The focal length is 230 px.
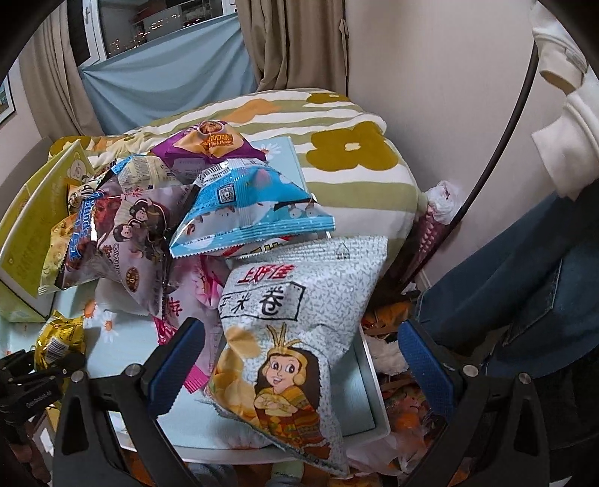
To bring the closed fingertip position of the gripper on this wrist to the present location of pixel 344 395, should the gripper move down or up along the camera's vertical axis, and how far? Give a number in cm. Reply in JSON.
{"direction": "down", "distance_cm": 5.0}

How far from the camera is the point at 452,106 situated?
18.61 inches

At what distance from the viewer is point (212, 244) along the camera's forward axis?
0.133 metres

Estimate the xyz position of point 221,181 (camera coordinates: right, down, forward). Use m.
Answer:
(-0.053, -0.050, 0.144)

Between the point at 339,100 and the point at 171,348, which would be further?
the point at 339,100

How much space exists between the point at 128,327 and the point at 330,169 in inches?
21.36

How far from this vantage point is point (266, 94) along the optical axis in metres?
0.903

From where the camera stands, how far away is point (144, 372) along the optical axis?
0.060 m

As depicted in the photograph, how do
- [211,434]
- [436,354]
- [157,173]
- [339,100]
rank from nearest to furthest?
[436,354] → [211,434] → [157,173] → [339,100]

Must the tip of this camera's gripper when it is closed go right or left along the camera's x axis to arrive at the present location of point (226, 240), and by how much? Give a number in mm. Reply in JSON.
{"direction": "left", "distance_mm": 46}

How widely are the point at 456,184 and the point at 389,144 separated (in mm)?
254

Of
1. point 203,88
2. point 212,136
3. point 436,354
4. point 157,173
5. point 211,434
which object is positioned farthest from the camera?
point 203,88

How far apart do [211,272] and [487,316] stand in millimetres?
325

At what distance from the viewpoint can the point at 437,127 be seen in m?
0.577

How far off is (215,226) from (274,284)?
6.0cm

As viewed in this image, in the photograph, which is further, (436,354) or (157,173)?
(157,173)

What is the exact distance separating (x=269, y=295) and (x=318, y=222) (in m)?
0.070

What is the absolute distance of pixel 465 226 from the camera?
0.588 metres

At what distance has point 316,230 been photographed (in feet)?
0.501

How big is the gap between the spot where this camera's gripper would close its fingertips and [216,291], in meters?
0.058

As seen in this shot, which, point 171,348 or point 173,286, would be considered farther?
point 173,286

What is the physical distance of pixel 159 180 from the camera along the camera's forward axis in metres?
0.214

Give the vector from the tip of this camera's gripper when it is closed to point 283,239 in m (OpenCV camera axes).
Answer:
(-0.012, -0.047, 0.027)

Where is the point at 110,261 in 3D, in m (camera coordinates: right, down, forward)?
(-0.119, 0.004, 0.108)

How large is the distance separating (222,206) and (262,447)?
6.20 inches

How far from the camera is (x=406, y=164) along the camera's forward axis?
0.555m

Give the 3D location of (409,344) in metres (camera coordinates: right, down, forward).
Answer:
(0.051, 0.041, 0.092)
